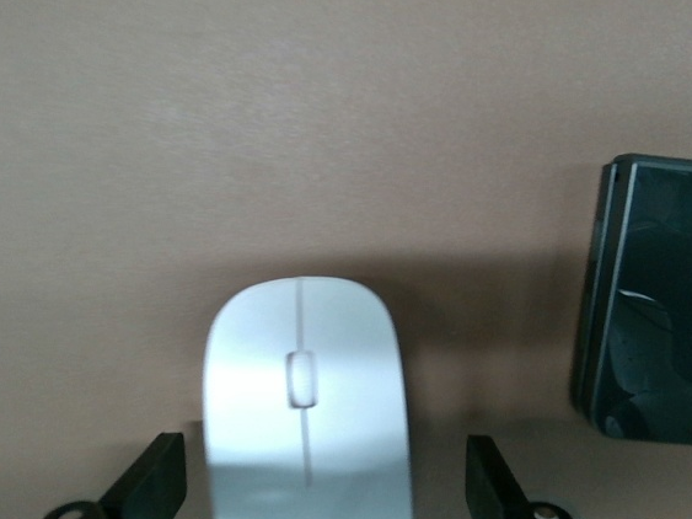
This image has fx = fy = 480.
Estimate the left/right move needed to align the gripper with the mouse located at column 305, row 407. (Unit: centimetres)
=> 0.4 centimetres to the left
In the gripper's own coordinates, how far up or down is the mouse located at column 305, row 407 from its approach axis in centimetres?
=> 2.5 centimetres up
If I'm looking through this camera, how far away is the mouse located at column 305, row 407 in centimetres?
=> ~13.3 centimetres
